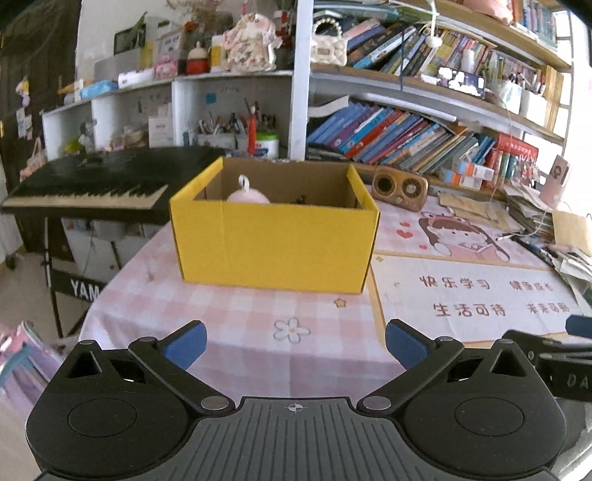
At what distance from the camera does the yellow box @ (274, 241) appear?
Around 0.303 m
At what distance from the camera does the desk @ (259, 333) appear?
Around 0.283 m
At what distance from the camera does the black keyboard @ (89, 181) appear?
Around 0.615 m
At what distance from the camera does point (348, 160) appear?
Around 0.774 m
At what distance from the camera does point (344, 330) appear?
Around 0.294 m
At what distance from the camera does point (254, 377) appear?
Around 0.287 m
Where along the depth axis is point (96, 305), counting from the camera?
Around 0.286 m
